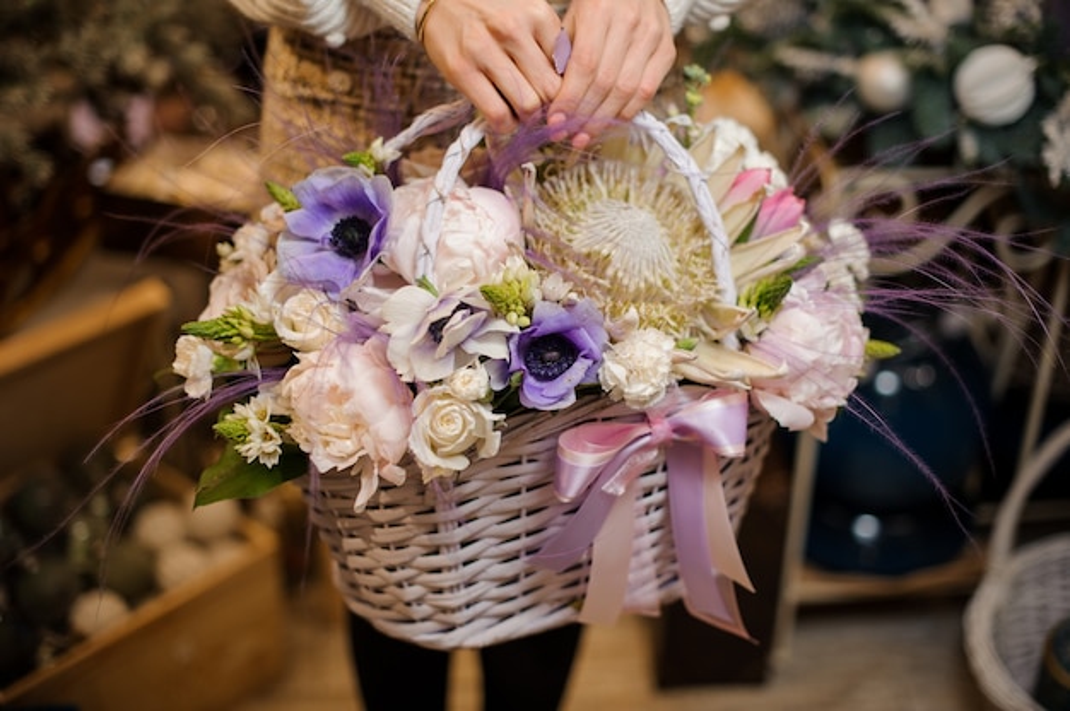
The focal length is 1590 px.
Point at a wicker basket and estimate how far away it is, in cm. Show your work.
Position in the image: (515, 498)
Endpoints: (417, 641), (710, 200)
Size in pixels = √((710 - 417)² + (641 - 200)²) = 529 px
Real size ≈ 39.3 cm
Depth = focal length × real size / size in pixels = 1590 × 39.3 / 529 = 118.1 cm
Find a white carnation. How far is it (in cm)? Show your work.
Position in the image: (194, 364)
Endpoints: (187, 335), (202, 397)
Size in pixels = √((202 - 187)² + (397 - 335)²) = 64 px
Real size ≈ 4.5 cm
Depth = focal length × real size / size in pixels = 1590 × 4.5 / 64 = 111.8 cm
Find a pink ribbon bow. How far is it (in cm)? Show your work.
Position in the image: (689, 506)
Endpoints: (634, 611), (681, 388)
Size in pixels = √((681 - 634)² + (611 - 388)²) = 228 px
Real size ≈ 16.7 cm
Depth = focal length × real size / size in pixels = 1590 × 16.7 / 228 = 116.5 cm
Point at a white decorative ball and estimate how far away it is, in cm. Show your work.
Position in the image: (995, 84)
Endpoints: (963, 111), (1029, 58)
Size in pixels = √((1029 - 963)² + (111 - 58)²) = 85 px
Real size ≈ 8.4 cm
Depth = focal length × real size / size in pixels = 1590 × 8.4 / 85 = 157.1 cm
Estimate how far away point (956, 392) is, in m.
1.712
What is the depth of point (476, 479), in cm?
113.4
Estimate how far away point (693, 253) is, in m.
1.164
